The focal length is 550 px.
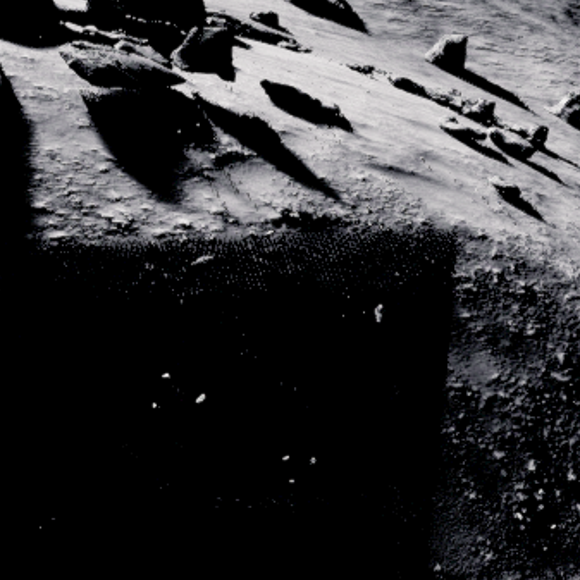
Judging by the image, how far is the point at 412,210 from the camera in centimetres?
552

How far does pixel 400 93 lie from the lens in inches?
566

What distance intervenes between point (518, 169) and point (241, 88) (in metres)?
5.83

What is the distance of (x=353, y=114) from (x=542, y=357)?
17.9 ft

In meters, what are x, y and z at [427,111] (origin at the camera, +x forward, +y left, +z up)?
(12.85, -3.35, 4.32)

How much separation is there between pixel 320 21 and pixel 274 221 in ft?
116

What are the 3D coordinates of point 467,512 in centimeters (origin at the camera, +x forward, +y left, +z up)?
(353, -117, -144)

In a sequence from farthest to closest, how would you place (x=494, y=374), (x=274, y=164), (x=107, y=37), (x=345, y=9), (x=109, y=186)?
(x=345, y=9), (x=107, y=37), (x=274, y=164), (x=494, y=374), (x=109, y=186)

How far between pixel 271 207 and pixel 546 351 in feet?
9.11

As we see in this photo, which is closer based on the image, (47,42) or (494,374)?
(494,374)

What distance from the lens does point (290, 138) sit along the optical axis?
6.14 m

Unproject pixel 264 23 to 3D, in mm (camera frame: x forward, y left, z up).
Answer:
(28296, 1206, 13798)

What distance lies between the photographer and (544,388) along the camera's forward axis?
177 inches

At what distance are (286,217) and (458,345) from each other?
5.86 feet

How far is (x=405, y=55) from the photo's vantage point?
33150mm

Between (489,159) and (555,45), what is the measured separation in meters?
52.0

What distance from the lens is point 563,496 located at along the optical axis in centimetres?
383

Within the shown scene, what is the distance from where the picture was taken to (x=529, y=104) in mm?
32373

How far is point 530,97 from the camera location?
3399 centimetres

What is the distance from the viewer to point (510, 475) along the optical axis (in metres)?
3.81

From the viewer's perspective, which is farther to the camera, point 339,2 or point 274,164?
point 339,2

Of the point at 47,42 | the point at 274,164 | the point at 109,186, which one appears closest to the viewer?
the point at 109,186
